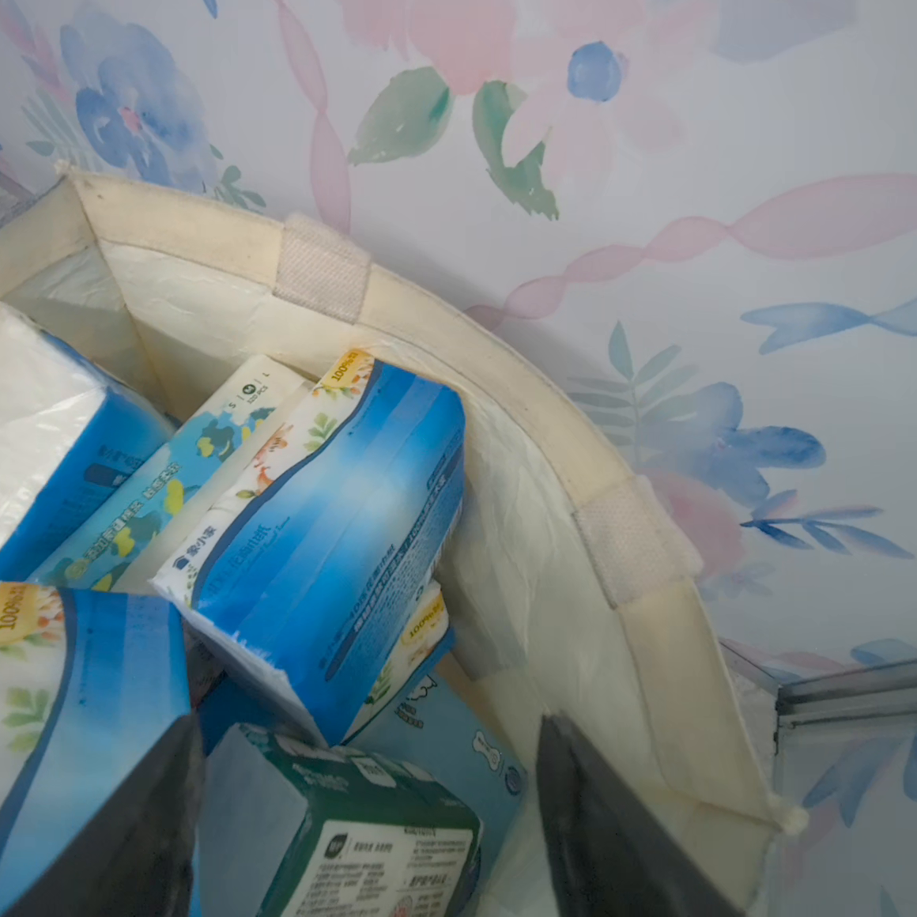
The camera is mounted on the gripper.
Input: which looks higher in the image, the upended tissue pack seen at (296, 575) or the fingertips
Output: The upended tissue pack seen at (296, 575).
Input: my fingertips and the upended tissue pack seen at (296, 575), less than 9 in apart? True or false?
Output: true
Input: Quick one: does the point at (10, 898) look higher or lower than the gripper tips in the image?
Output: Lower.
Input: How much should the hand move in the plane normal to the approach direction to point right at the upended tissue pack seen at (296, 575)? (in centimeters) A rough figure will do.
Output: 3 cm left; 3 cm down.
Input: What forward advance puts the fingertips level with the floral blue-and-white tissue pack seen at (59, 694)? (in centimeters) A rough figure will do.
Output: 4 cm forward.
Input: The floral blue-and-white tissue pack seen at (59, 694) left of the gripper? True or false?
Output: true
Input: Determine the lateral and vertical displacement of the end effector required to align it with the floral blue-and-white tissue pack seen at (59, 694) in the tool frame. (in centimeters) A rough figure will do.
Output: 9 cm left; 3 cm down.
